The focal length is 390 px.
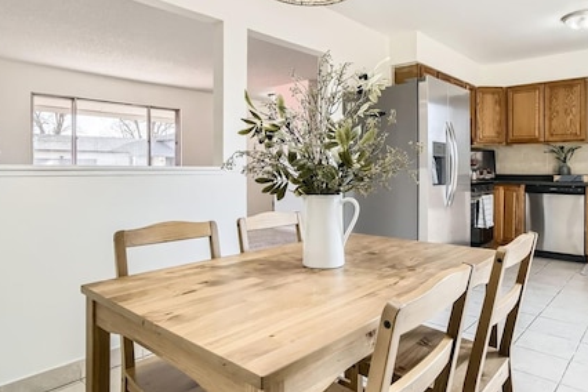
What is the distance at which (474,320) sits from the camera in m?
2.76

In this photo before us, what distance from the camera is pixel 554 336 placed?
8.17 ft

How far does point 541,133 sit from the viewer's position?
457 cm

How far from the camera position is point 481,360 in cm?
112

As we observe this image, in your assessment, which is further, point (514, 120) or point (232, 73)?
point (514, 120)

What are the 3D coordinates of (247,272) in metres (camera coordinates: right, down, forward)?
(-0.15, 0.26, 1.41)

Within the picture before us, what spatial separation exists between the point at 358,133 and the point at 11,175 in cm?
168

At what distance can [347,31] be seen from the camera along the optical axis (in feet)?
11.7

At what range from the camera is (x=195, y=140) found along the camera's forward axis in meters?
7.87

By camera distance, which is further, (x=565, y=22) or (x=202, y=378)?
(x=565, y=22)

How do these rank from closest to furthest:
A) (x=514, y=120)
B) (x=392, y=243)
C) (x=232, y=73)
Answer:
1. (x=392, y=243)
2. (x=232, y=73)
3. (x=514, y=120)

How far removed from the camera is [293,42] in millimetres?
3076

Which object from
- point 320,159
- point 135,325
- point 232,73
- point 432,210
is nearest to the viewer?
point 135,325

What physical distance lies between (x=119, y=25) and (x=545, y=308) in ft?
15.6

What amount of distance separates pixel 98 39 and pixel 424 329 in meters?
4.73

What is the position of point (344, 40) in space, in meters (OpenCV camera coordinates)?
(0.48, -1.47, 3.55)

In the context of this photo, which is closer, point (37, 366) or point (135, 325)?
point (135, 325)

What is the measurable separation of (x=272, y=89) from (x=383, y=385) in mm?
6396

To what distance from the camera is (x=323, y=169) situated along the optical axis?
1343 mm

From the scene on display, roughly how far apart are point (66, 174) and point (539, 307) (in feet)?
11.0

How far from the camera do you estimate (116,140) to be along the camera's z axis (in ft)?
23.3

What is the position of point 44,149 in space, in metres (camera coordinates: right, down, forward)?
(-3.73, -0.74, 6.31)

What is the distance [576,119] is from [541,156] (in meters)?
0.70
